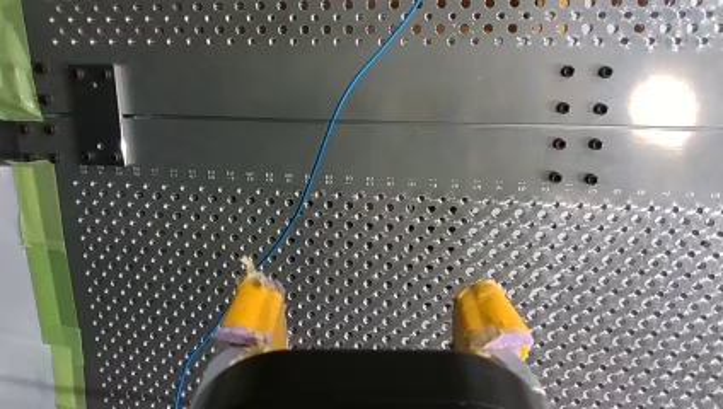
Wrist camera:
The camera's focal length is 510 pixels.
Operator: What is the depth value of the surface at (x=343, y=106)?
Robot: 47.1 cm.
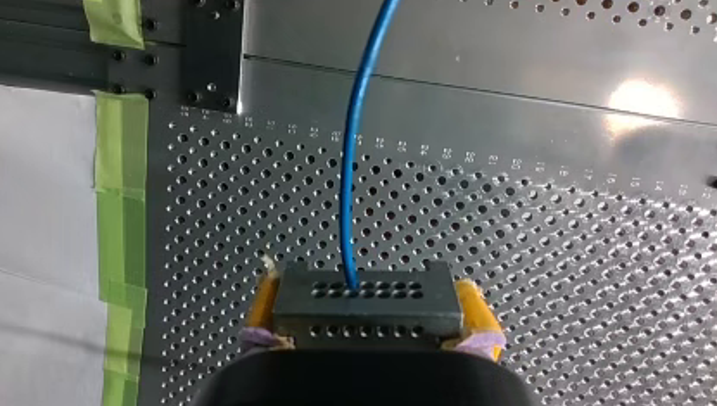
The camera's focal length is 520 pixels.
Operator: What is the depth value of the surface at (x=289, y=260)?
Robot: 50.1 cm.
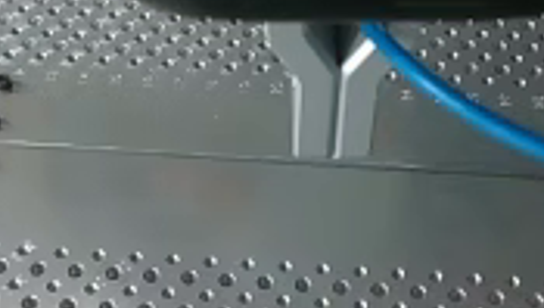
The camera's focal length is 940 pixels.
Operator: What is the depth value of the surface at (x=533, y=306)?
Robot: 49.7 cm.
